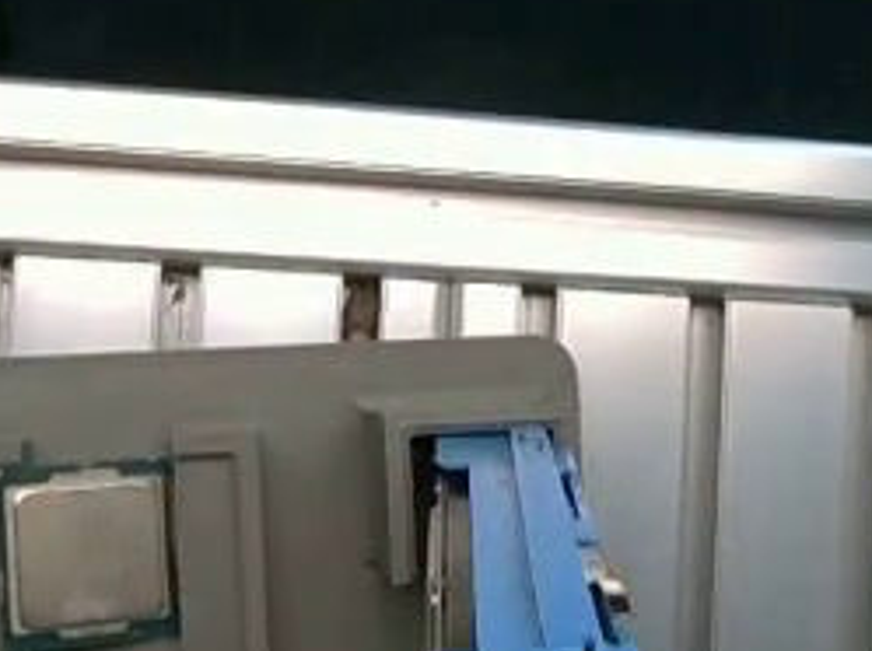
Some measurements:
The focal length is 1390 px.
### Is the processor chip more than 0.02 m wide, edge to edge?
A) No
B) Yes
B

